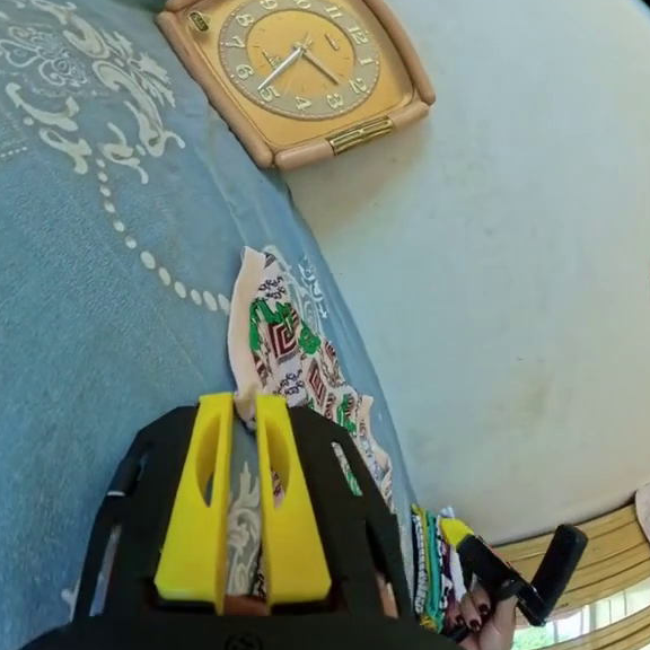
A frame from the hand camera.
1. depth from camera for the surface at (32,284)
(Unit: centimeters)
Around 9.4 centimeters.
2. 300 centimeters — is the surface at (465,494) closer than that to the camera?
Yep.
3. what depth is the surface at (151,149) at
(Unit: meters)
Around 0.225 meters.
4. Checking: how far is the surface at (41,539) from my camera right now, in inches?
Around 2.3 inches.
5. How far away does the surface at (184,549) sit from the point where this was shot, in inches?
Around 2.1 inches.
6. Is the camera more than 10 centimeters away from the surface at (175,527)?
Nope.
